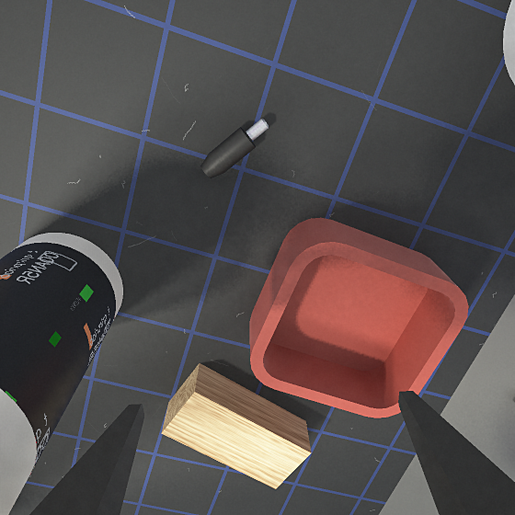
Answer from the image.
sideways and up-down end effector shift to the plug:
2 cm to the left, 8 cm up
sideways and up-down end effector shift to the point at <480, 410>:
14 cm to the right, 9 cm down
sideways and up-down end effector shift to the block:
2 cm to the left, 8 cm down
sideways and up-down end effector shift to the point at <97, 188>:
9 cm to the left, 6 cm up
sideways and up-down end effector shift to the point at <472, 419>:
14 cm to the right, 10 cm down
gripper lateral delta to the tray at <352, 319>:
5 cm to the right
